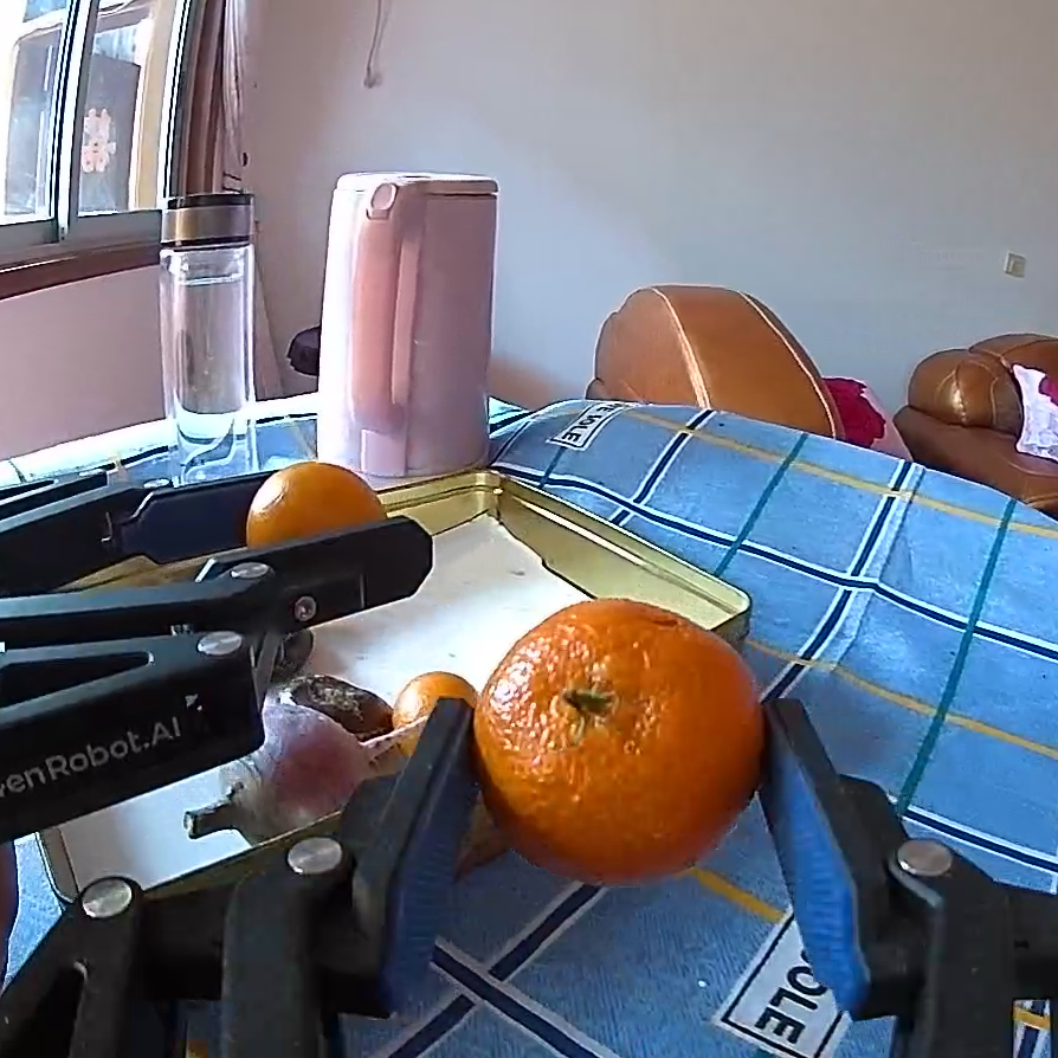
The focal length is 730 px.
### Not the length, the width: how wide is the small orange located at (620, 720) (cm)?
about 4.2 cm

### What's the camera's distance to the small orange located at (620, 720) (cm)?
about 9.8 cm

